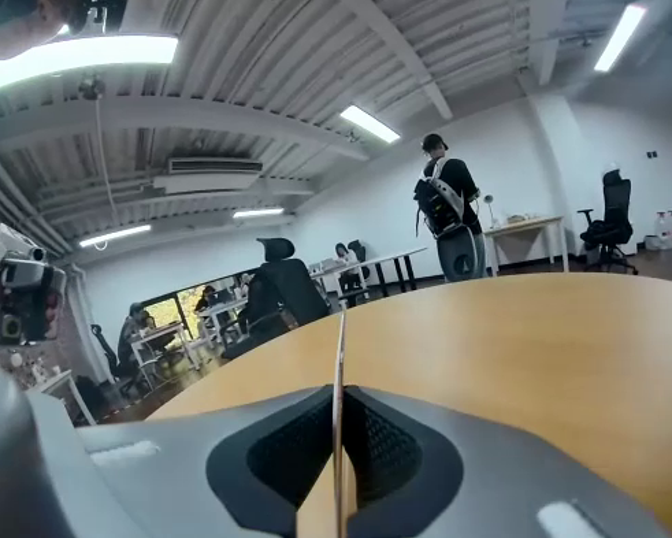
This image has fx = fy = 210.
The depth of pixel (x=218, y=356) is 3.23 metres.
Going straight from pixel (x=492, y=211) to pixel (x=166, y=314) covers 7.15 metres.
The distance from the camera to pixel (x=431, y=140) is 1.55 metres.
Measured from the camera, pixel (x=509, y=414) is 0.13 metres away.
Seen from the camera, pixel (x=229, y=259) lies at a depth of 5.47 metres.
Pixel (x=430, y=240) is at a depth of 3.70 metres.
Of pixel (x=166, y=314) and pixel (x=492, y=211), the camera is farther from pixel (x=166, y=314).
